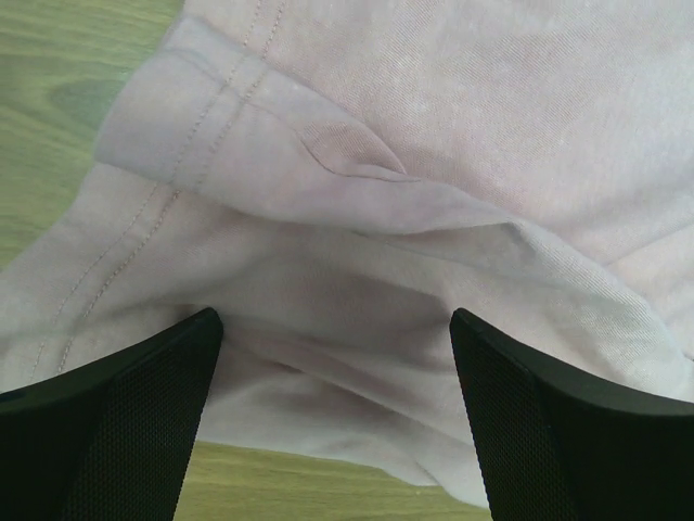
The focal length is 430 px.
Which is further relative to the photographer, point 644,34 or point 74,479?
point 644,34

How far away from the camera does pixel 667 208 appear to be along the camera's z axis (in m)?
0.174

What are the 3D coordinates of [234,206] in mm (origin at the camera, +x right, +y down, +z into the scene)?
(-37, -19, 135)

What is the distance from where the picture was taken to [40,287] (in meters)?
0.137

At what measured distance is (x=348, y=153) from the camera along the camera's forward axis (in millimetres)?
141

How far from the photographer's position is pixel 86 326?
0.141 metres

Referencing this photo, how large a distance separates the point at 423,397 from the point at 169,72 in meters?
0.142

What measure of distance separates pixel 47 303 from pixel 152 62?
84 mm

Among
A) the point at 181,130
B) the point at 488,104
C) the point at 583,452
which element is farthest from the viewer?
the point at 488,104

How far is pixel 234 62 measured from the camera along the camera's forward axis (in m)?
0.130

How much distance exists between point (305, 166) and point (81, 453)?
9.6 centimetres

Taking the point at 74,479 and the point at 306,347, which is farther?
the point at 306,347

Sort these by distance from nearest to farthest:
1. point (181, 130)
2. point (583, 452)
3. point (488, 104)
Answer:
point (583, 452), point (181, 130), point (488, 104)

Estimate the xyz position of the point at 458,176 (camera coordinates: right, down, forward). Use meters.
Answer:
(0.040, -0.033, 0.155)

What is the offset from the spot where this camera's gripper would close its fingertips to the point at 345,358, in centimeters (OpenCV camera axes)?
(0.5, 1.6, 0.9)

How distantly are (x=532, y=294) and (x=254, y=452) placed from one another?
0.125 m

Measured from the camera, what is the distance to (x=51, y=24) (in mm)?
123

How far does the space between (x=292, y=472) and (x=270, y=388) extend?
4.4 centimetres

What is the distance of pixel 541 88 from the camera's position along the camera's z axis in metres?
0.155

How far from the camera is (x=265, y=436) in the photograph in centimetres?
16.3

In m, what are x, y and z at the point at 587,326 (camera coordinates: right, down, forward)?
(0.093, 0.024, 0.165)

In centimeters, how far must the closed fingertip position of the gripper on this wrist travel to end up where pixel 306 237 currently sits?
3.0

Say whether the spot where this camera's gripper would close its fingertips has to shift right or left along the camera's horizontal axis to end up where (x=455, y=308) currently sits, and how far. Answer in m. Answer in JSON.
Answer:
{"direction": "right", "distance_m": 0.046}

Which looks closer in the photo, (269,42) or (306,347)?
(269,42)

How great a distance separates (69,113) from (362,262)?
0.341 ft

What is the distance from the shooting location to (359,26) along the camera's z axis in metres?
0.138

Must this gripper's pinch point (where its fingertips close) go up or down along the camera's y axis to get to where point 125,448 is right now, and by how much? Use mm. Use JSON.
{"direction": "down", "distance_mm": 20}
